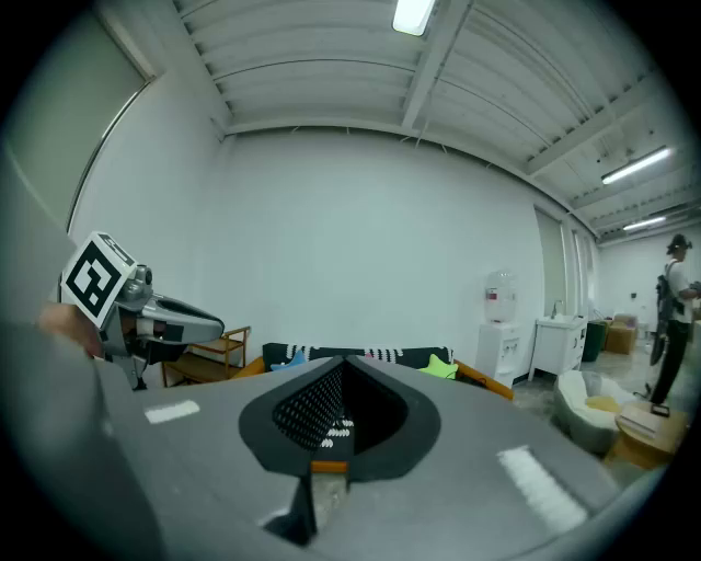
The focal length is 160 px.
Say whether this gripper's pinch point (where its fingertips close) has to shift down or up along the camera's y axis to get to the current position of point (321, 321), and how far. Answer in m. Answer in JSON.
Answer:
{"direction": "down", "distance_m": 0.274}

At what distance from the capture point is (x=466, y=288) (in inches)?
50.28

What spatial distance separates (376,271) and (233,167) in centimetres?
173.0

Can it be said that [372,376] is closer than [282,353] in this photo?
Yes

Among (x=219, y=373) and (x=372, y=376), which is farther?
(x=219, y=373)

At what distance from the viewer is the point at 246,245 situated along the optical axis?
4.038 feet

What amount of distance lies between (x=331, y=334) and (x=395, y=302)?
551 mm

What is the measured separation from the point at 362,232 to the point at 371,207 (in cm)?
24.0

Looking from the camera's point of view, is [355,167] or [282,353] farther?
[355,167]

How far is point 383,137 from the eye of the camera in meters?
1.365

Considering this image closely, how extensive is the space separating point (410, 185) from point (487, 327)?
56.25 inches

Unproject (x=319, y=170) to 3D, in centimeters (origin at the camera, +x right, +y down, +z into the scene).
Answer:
(-26.0, -95.3, 130.5)

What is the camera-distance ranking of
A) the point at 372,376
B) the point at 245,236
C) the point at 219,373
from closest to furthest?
1. the point at 372,376
2. the point at 219,373
3. the point at 245,236

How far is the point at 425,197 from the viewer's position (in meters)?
1.327

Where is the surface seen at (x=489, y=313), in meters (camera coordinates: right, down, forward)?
(1.259, 0.322, 1.210)

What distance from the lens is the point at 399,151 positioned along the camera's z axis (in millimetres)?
1357

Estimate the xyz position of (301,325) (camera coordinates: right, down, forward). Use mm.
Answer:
(-356, 363, 1205)

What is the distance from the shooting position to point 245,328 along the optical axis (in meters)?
1.081

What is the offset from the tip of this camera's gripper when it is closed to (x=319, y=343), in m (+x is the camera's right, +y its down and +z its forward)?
(-0.217, 0.444, 1.093)

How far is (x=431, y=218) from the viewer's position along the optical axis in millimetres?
1313

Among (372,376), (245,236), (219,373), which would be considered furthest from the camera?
(245,236)

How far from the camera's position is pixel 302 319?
1.209m

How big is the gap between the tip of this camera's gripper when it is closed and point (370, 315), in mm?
1162

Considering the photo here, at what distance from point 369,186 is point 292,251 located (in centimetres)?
84.4

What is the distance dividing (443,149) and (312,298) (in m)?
2.028

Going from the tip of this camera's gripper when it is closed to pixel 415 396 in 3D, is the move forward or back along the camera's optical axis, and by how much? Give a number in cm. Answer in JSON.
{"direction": "back", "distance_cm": 4.2}

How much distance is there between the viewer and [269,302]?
1.207 metres
